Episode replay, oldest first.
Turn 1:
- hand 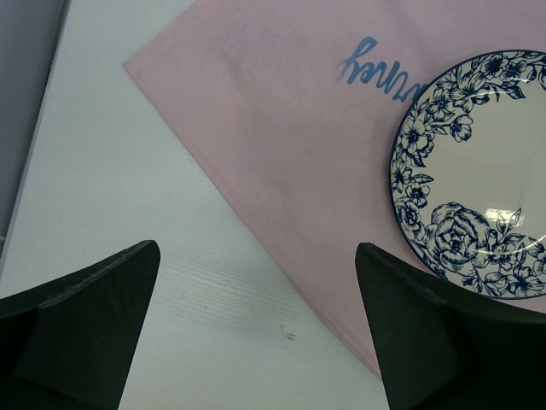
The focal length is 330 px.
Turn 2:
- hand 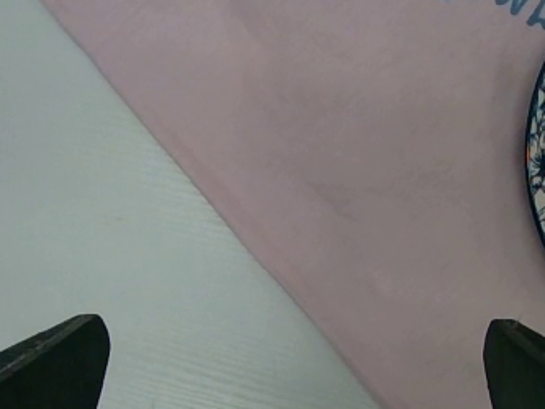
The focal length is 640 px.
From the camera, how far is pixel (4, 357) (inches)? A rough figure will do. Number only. 5
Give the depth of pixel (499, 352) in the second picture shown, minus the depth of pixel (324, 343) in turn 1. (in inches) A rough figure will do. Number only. -7
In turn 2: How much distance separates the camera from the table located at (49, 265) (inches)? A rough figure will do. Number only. 13
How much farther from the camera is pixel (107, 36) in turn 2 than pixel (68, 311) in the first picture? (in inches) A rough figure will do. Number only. 10
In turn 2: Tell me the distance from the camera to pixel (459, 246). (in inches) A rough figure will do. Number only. 12
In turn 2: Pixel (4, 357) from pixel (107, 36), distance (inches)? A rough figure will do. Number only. 10
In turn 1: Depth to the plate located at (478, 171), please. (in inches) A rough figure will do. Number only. 12
